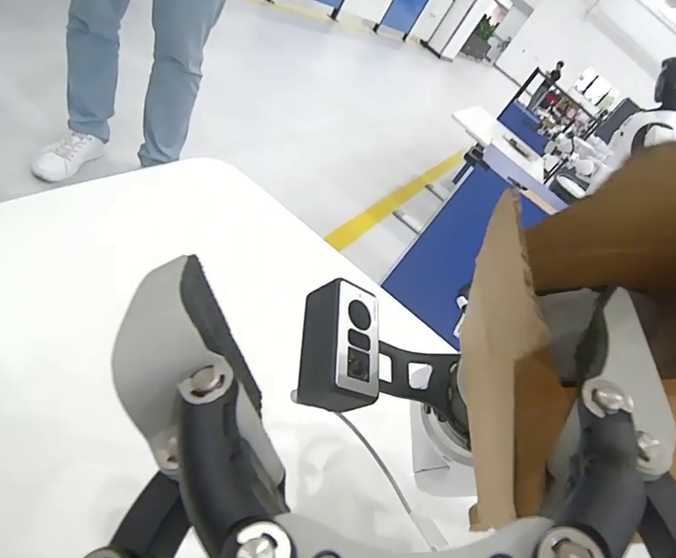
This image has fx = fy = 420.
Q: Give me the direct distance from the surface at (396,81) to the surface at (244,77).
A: 238.3 cm.
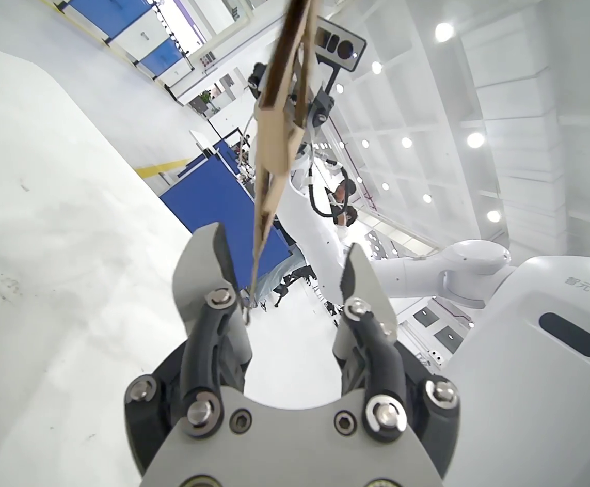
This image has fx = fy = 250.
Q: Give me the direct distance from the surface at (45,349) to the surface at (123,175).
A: 38.2 cm.
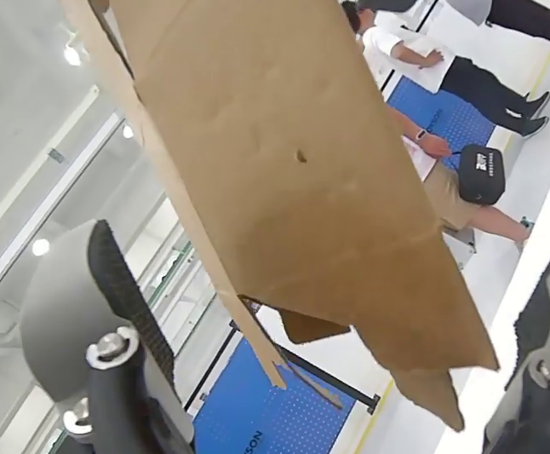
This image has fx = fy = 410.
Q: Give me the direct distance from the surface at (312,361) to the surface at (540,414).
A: 282.8 cm.
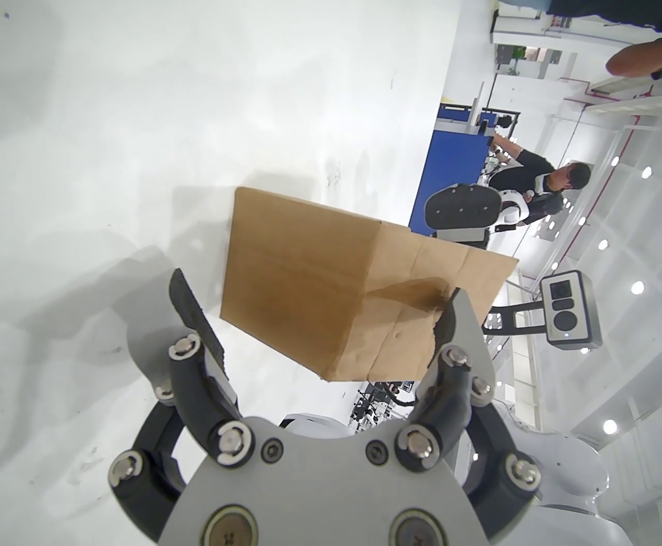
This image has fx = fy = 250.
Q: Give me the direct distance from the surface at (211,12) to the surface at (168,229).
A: 8.7 cm.
